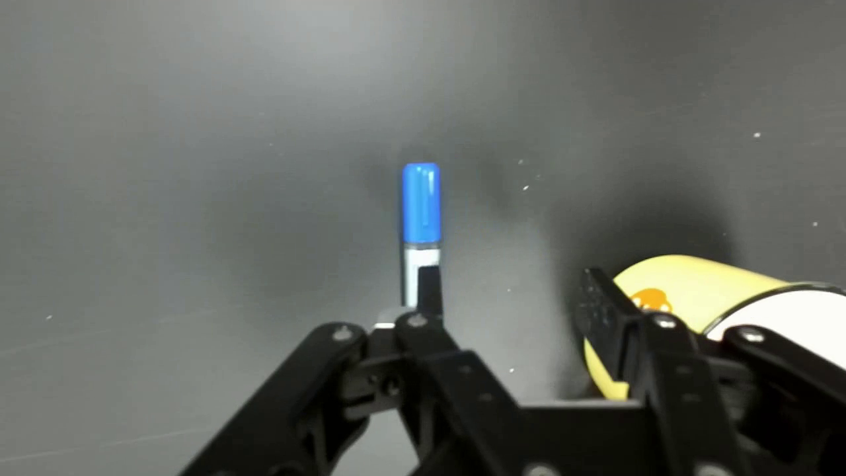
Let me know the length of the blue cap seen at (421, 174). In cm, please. 3.8 cm.
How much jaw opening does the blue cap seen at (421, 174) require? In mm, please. 18 mm.
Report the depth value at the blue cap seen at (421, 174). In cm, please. 22.8 cm.
